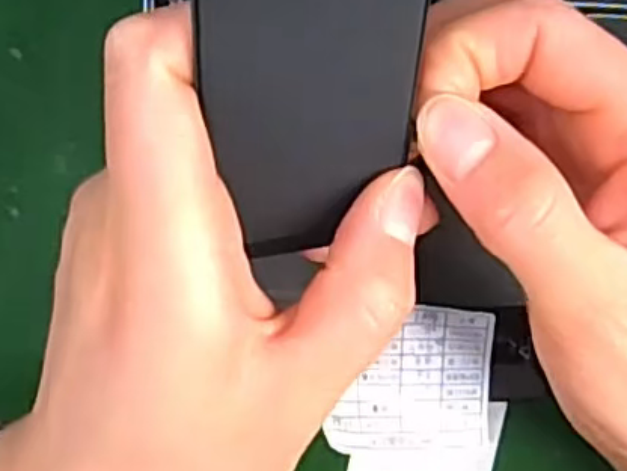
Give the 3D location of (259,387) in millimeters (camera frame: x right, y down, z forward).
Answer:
(-10, 30, 179)

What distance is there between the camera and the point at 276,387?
18.0 cm

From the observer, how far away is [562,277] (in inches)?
6.88

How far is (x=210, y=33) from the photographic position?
0.153 metres

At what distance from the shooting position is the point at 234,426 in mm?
181

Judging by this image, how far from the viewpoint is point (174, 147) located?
157mm

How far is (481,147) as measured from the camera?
175 mm

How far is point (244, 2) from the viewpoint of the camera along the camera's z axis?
15.3 cm

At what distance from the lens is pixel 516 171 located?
17.0cm

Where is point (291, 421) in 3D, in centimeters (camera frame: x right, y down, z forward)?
(-0.4, 3.8, 18.6)

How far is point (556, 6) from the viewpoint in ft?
0.584
